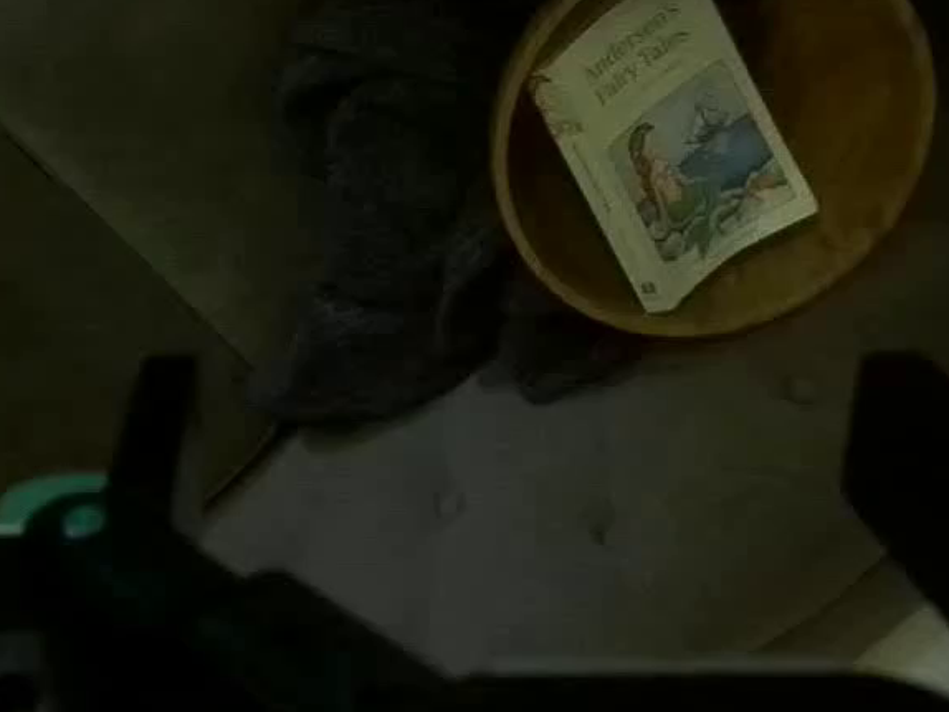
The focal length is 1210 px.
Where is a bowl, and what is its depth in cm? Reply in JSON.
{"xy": [850, 126], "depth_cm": 81.7}
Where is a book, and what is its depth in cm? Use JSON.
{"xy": [680, 141], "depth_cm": 80.2}
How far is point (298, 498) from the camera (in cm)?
99.3
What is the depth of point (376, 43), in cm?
79.8
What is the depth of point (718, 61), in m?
0.788
